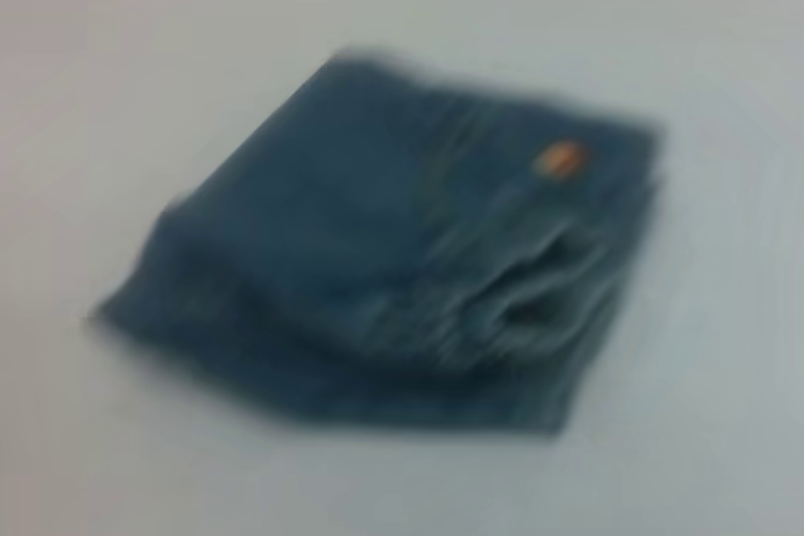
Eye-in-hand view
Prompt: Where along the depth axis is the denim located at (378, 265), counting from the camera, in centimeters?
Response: roughly 51.9 centimeters

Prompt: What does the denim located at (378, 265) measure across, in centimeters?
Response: roughly 25.5 centimeters

